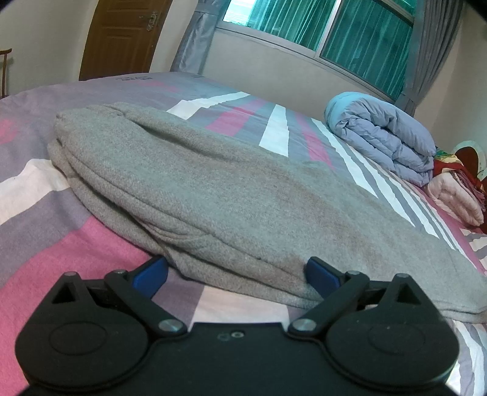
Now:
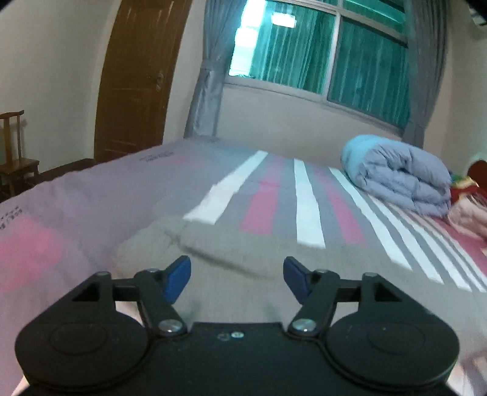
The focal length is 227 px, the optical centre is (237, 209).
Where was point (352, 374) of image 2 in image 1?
on the gripper
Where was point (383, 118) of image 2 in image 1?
[378, 87]
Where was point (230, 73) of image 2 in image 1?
[225, 19]
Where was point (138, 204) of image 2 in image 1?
[103, 104]
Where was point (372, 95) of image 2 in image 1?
[368, 61]
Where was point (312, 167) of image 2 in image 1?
[293, 112]
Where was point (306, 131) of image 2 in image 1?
[294, 83]
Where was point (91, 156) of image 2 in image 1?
hidden
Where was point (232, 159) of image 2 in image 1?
[210, 90]
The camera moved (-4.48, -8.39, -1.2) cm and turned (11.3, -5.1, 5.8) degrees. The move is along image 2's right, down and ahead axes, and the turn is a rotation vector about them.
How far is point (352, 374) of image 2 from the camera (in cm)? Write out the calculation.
In image 1: it moves with the camera, so can't triangulate
Depth ≈ 3.8 cm
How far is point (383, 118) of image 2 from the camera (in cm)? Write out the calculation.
In image 1: (378, 87)
Lens distortion: too large to triangulate
Depth ≈ 141.7 cm
